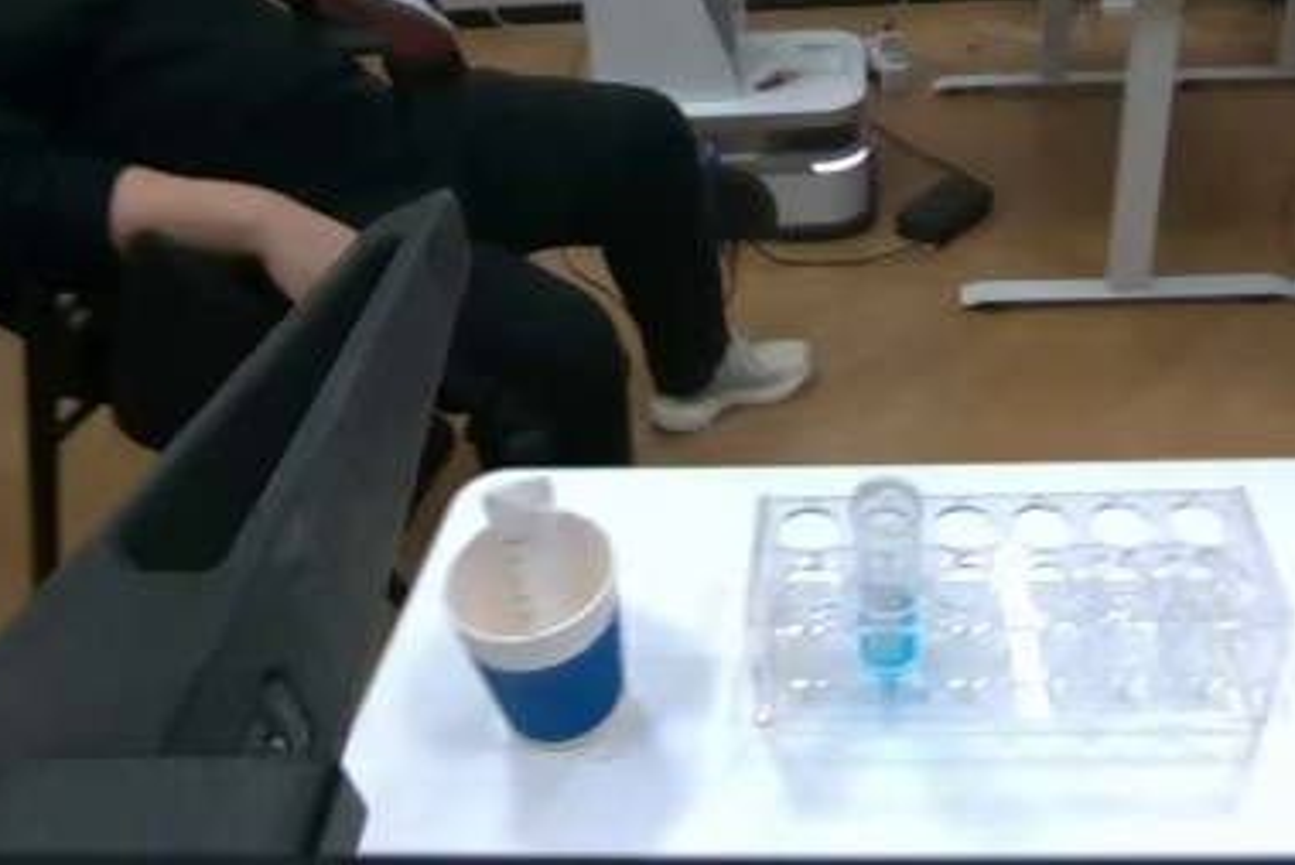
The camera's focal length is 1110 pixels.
If your gaze crosses the photo side to side and lands on the blue-liquid tube earlier than the blue-and-white paper cup, which edge is it heading toward, left or right? -> Left
Would 'it's to the left of the blue-liquid tube' be a correct hint for locating the blue-and-white paper cup in this photo? -> Yes
